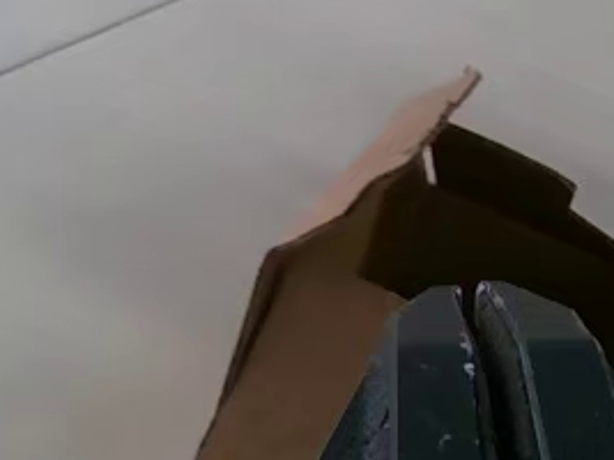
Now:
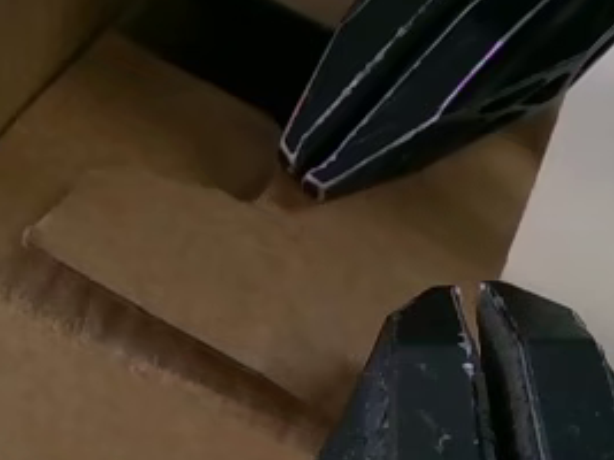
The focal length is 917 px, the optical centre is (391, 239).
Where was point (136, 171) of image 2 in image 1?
hidden
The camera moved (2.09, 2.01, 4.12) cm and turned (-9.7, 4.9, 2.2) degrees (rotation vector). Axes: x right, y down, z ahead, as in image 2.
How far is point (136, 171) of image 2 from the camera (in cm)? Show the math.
Same point in image 1: hidden, so can't triangulate
Depth ≈ 11.5 cm
